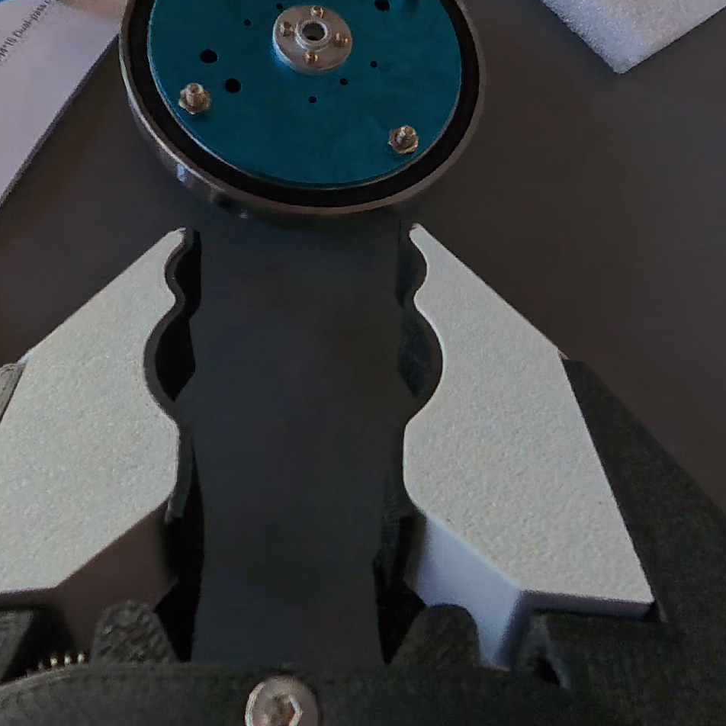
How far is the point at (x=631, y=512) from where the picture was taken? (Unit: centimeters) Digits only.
7.7

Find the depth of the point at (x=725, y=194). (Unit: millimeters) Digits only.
201

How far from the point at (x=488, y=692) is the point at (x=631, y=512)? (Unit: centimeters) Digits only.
3.0

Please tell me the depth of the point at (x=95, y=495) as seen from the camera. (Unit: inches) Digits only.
2.9

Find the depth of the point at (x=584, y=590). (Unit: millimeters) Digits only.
69

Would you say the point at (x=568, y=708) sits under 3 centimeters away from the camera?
no

